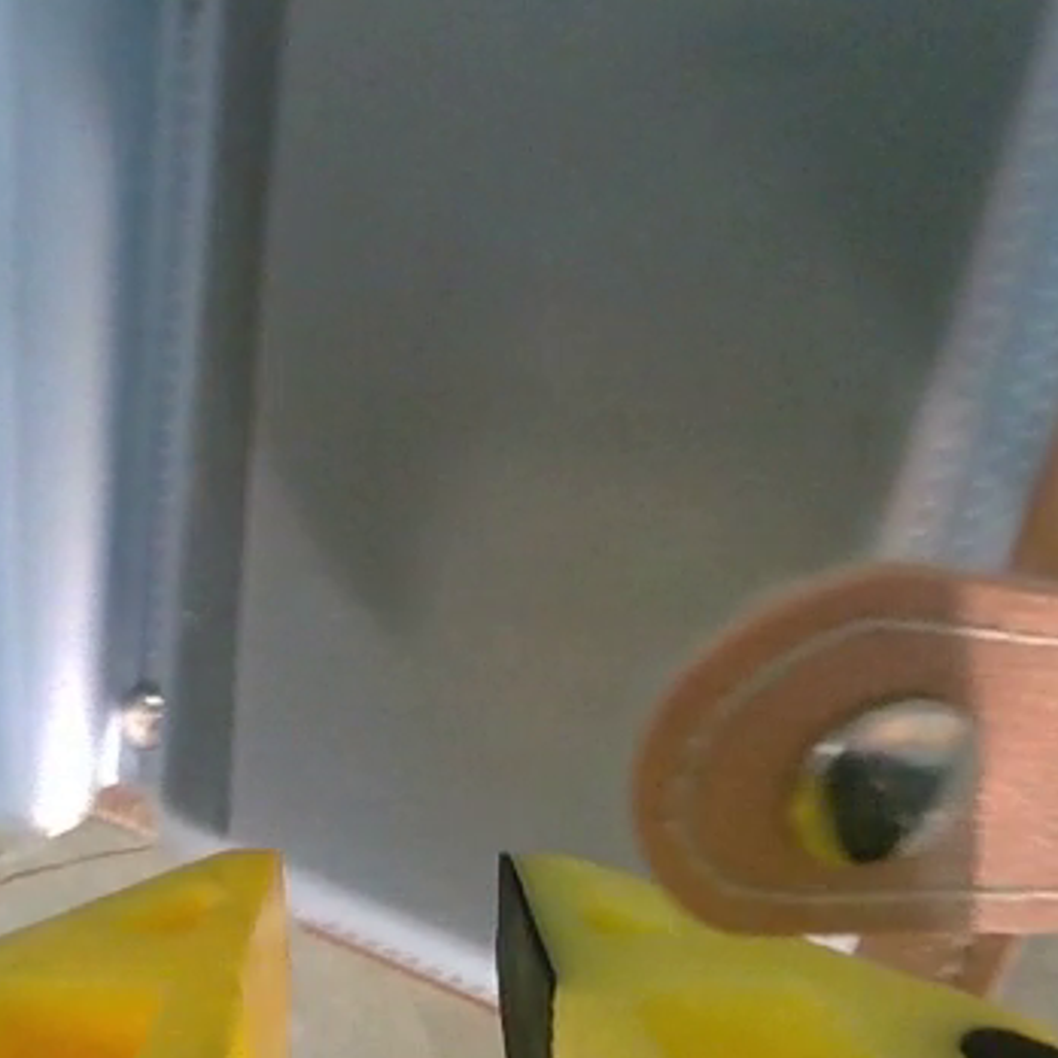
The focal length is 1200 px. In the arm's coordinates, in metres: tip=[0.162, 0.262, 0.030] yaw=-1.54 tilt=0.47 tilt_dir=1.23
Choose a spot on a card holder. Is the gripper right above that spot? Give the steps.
Card holder: pixel (290, 262)
Going straight down, the gripper lands at: (450, 836)
Gap right in the picture ≈ -0.013 m
Gap up in the picture ≈ 0.048 m
Picture right, in the arm's axes = (cos(yaw), sin(yaw)) = (cos(-1.54), sin(-1.54)) = (0.031, -1.000)
Picture up, in the arm's axes = (-sin(yaw), cos(yaw)) = (1.000, 0.031)
Move = gap right × picture right + gap up × picture up = -0.013 × (0.031, -1.000) + 0.048 × (1.000, 0.031) = (0.048, 0.014) m
New position = tip + move = (0.162, 0.262) + (0.048, 0.014) = (0.210, 0.276) m
Length of the move = √(0.048² + 0.014²) = 0.050 m
Lined up (within 0.02 m)? 0.050 ≥ 0.02, so no
